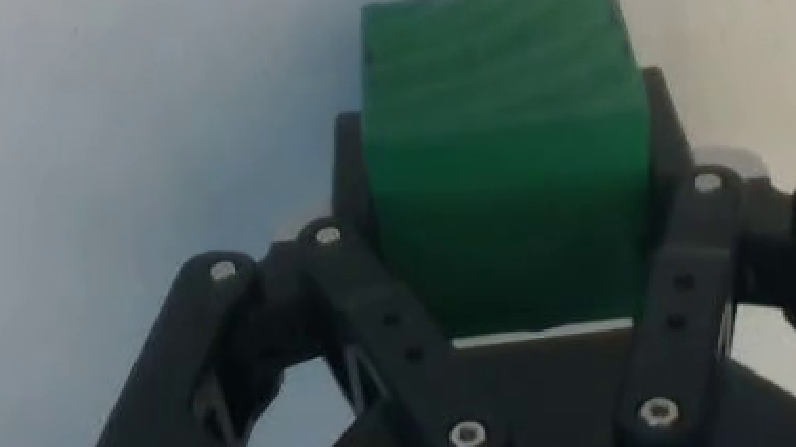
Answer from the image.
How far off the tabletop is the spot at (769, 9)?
0.0cm
